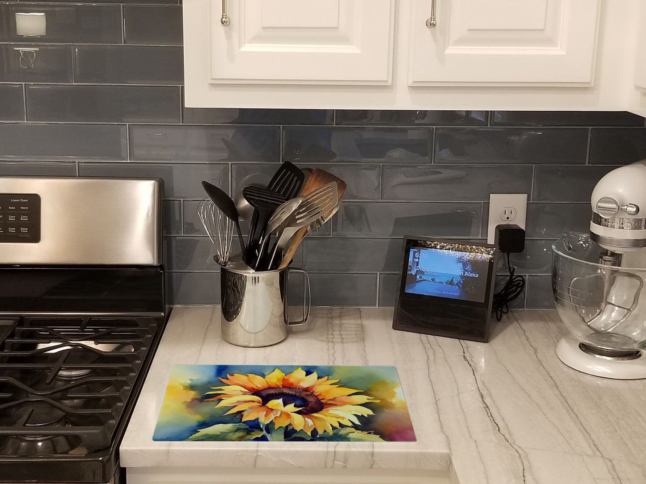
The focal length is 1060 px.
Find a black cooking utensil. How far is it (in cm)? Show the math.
Pixel: (225, 208)
Endpoints: (207, 181), (246, 251)
Apparent size = √((246 − 207)² + (251 − 181)²) = 80 px
Physical size ≈ 14.1 cm
Distance = focal length × physical size / apparent size = 1060 × 14.1 / 80 = 186.8 cm
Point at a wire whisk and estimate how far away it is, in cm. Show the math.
Pixel: (217, 229)
Endpoints: (206, 198), (228, 261)
Apparent size = √((228 − 206)² + (261 − 198)²) = 67 px
Physical size ≈ 12.8 cm
Distance = focal length × physical size / apparent size = 1060 × 12.8 / 67 = 202.5 cm
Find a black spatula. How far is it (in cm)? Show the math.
Pixel: (259, 214)
Endpoints: (251, 260), (265, 188)
Apparent size = √((265 − 251)² + (260 − 188)²) = 73 px
Physical size ≈ 12.9 cm
Distance = focal length × physical size / apparent size = 1060 × 12.9 / 73 = 187.3 cm
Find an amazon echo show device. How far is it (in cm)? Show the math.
Pixel: (445, 288)
Endpoints: (439, 239), (452, 336)
Apparent size = √((452 − 439)² + (336 − 239)²) = 98 px
Physical size ≈ 18.2 cm
Distance = focal length × physical size / apparent size = 1060 × 18.2 / 98 = 196.9 cm
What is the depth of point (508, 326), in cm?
202.3
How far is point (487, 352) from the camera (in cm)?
190.7
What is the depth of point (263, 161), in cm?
202.3
